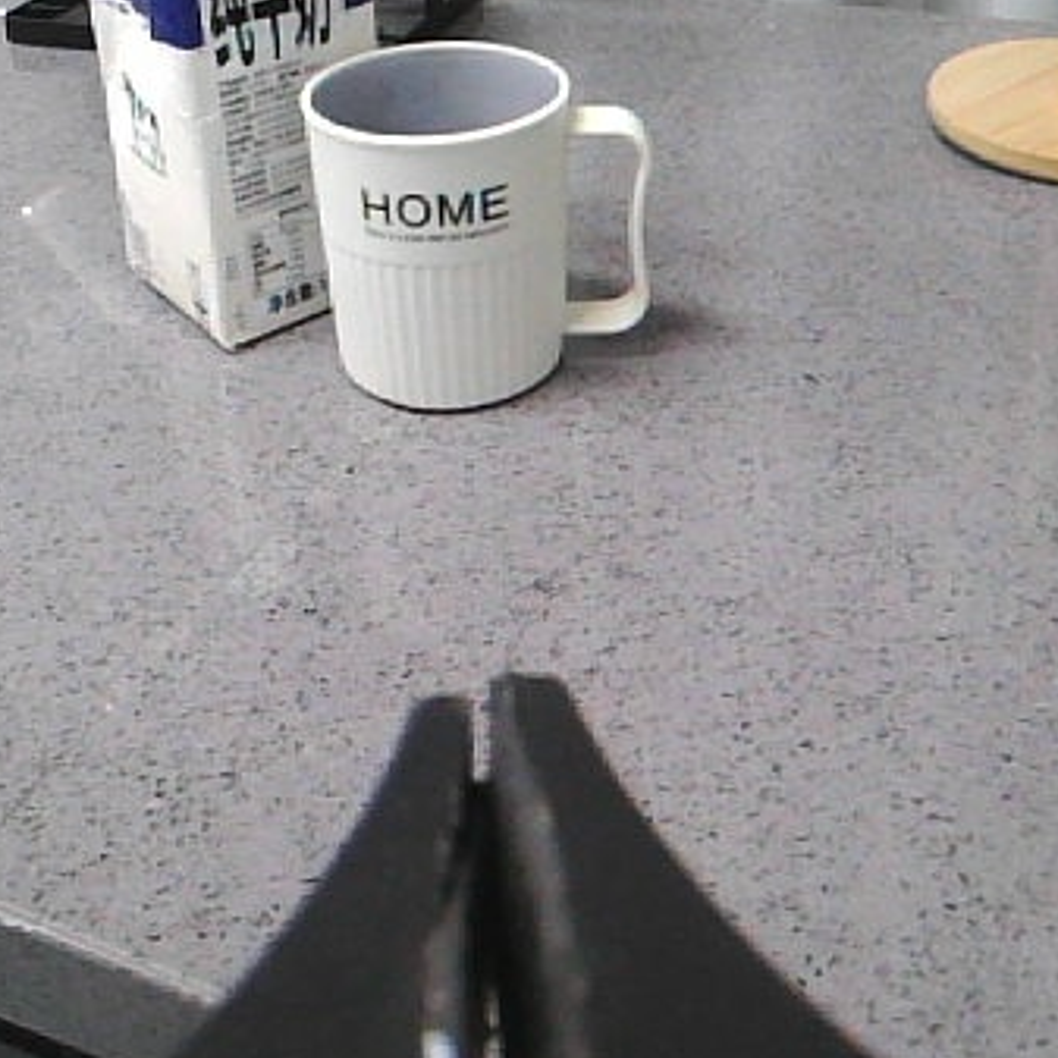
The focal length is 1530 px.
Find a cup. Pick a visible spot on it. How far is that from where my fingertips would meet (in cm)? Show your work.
Where the fingertips would meet: pixel (504, 805), depth ≈ 11.7 cm
Cup: pixel (444, 224), depth ≈ 43.0 cm
Ahead = object depth − fingertip depth = 43.0 − 11.7 = 31.3 cm
Right of the fingertips ≈ -1.5 cm
Down from the fingertips ≈ -7.8 cm
Straight-line distance = √(ahead² + right² + down²) = √(31.3² + (-1.5)² + (-7.8)²) = 32.3 cm
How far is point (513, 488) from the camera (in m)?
0.443
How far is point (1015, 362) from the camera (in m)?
0.480
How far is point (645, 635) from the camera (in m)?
0.385
